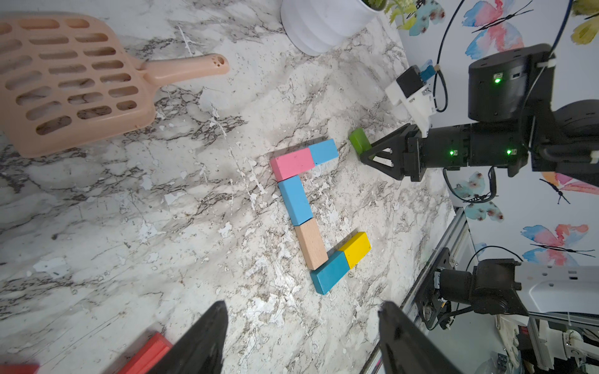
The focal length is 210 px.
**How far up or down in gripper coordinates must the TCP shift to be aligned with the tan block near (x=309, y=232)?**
3.4 in down

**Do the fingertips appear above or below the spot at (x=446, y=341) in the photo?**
above

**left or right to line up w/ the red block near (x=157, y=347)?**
left

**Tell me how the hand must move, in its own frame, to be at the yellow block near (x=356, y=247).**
3.4 in right; 5.4 in down; 7.7 in forward

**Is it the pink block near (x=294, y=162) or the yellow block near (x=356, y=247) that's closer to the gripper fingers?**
the pink block

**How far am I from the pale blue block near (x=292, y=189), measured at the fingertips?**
7.4 in

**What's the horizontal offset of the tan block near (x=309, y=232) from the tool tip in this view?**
0.4 in right

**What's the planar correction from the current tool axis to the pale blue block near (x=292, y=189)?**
0.5 in left; 1.4 in down

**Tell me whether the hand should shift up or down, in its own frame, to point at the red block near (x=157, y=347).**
down

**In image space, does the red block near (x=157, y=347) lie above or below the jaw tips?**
below

